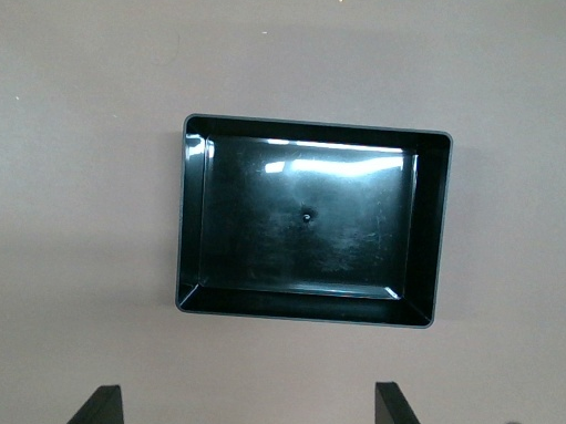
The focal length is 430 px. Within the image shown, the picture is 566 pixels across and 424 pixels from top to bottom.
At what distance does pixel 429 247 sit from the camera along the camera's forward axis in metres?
0.561

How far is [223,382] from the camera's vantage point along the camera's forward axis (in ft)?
2.059

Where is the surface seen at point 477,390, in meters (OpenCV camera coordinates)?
(0.291, 0.267, 0.627)

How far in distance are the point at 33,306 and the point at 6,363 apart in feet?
0.334

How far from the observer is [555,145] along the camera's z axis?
61.0cm

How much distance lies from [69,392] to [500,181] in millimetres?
709

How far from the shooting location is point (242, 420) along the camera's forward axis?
2.067 feet

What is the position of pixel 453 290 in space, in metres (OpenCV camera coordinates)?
(0.249, 0.115, 0.621)

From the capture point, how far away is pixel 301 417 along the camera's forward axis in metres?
0.630

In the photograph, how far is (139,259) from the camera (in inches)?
24.40

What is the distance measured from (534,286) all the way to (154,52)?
63.8 centimetres

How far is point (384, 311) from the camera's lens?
57.4cm

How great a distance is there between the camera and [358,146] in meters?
0.608

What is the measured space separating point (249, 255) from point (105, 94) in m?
0.305

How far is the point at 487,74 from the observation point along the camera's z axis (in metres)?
0.606

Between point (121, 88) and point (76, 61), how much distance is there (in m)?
0.072

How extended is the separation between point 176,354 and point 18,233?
293 mm

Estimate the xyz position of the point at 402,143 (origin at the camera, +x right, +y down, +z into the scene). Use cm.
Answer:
(16.1, -9.2, 58.4)
